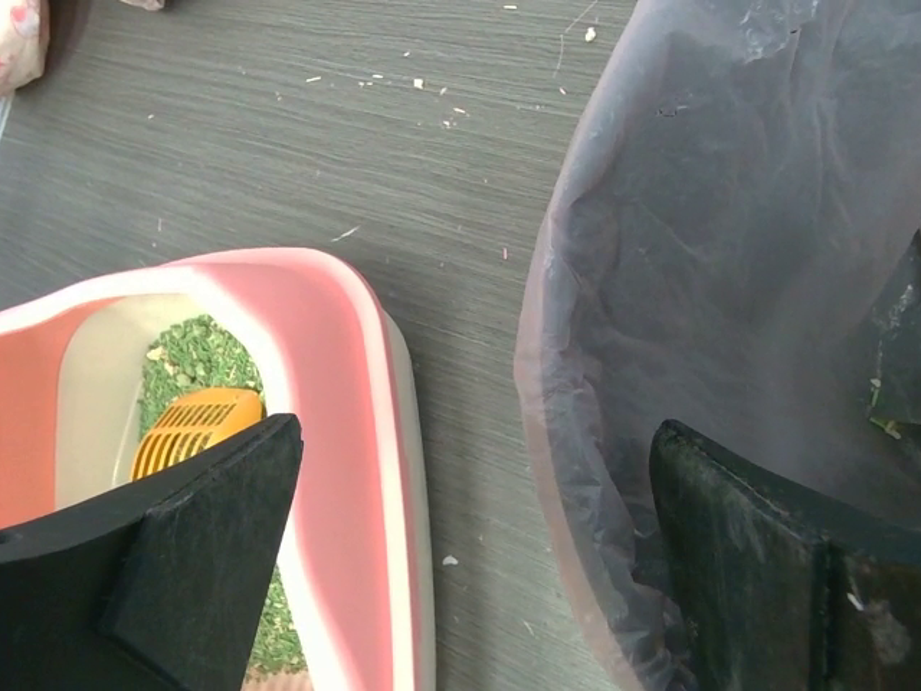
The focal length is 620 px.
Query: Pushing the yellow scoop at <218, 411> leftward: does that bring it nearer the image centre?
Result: No
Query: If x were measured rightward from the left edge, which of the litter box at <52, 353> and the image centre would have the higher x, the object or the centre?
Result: The centre
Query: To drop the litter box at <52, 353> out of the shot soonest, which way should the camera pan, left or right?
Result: Right
